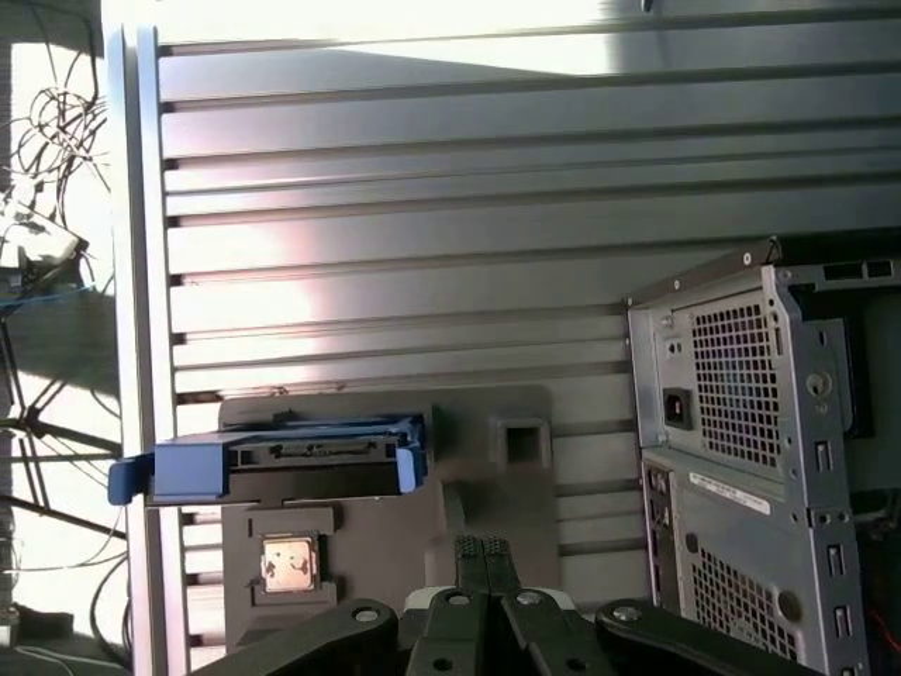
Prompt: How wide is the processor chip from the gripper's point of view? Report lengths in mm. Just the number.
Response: 33

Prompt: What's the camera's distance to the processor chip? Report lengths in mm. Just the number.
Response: 347

